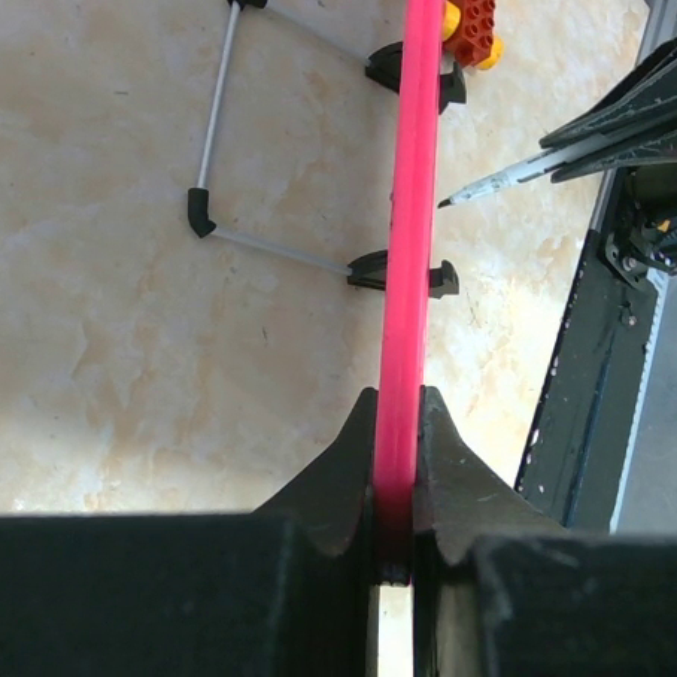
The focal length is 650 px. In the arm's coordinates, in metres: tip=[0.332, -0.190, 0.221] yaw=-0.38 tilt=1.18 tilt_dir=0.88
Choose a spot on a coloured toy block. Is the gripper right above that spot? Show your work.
Coloured toy block: pixel (468, 43)
Where the gripper would land: (141, 430)
Offset right in the image ≈ 0.203 m
Offset up in the image ≈ 0.285 m
Image right, in the arm's axes = (cos(yaw), sin(yaw)) = (cos(-0.38), sin(-0.38)) = (0.929, -0.371)
Image up, in the arm's axes = (-sin(yaw), cos(yaw)) = (0.371, 0.929)
Move = offset right × image right + offset up × image up = 0.203 × (0.929, -0.371) + 0.285 × (0.371, 0.929) = (0.294, 0.189) m
New position = tip + move = (0.332, -0.190) + (0.294, 0.189) = (0.626, -0.001) m
Length of the move = √(0.294² + 0.189²) = 0.350 m
Lined up (within 0.02 m)? 0.350 ≥ 0.02, so no
